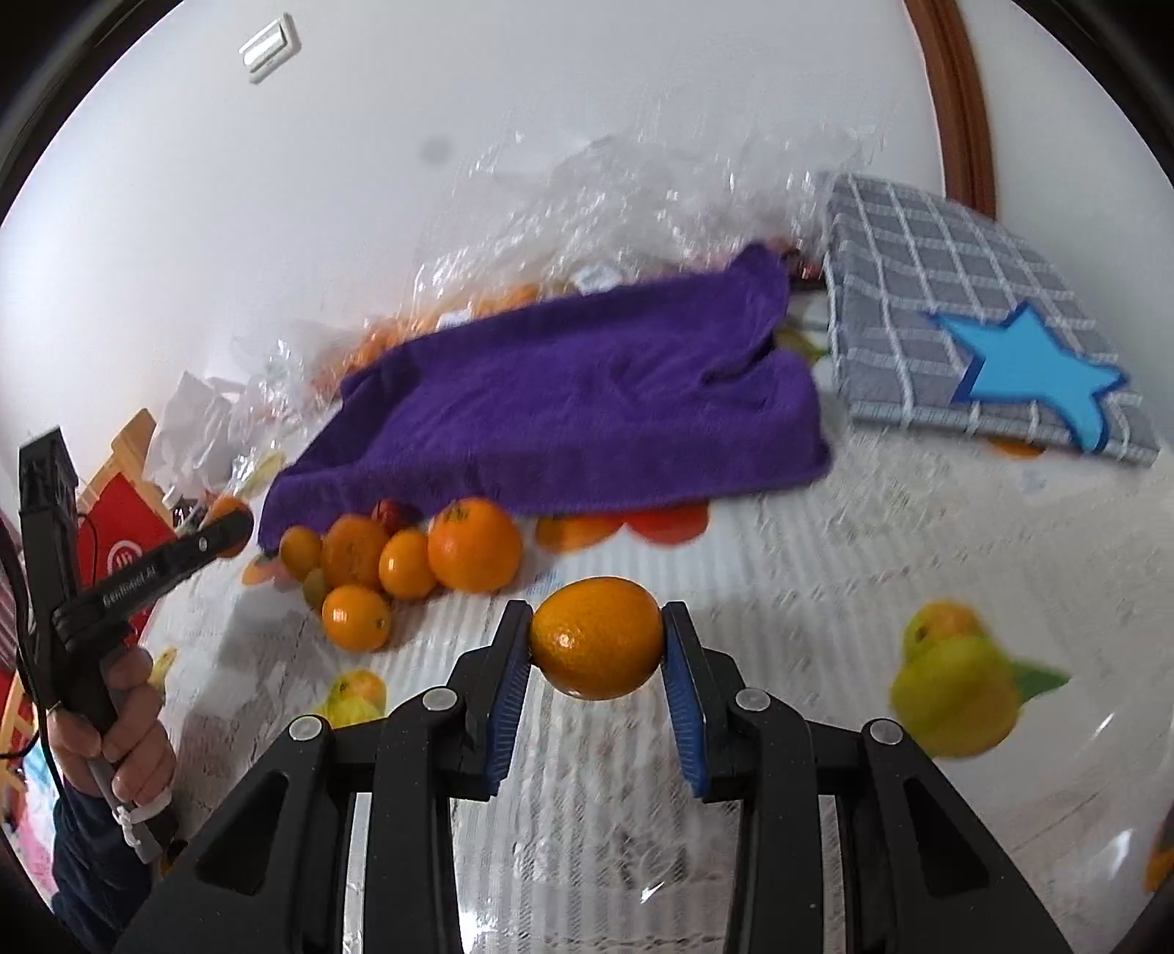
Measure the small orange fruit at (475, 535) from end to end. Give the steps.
Physical size ≈ 4.1 cm
Edges: (475, 498), (475, 593)
Apparent size = 593 - 498 = 95 px
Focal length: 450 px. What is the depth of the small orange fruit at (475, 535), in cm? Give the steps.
Distance from the camera = focal length · physical size / apparent size = 450 · 4.1 / 95 = 19.4 cm
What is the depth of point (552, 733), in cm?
14.4
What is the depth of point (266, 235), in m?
0.433
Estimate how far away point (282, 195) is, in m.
0.396
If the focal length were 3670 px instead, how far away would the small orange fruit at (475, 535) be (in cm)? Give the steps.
Distance from the camera = focal length · physical size / apparent size = 3670 · 4.1 / 95 = 158.4 cm
